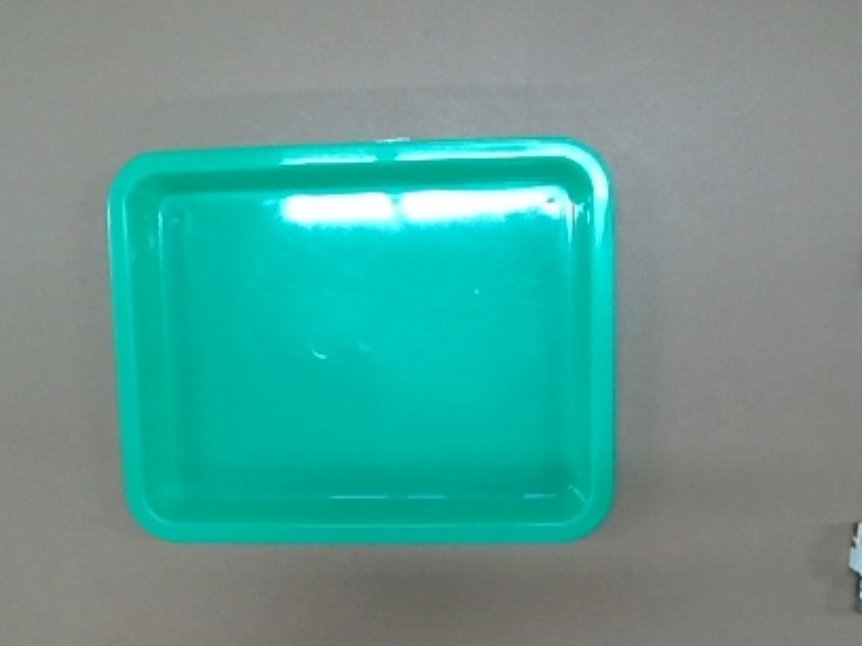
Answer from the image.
The green tray has a width of 32.5 cm.
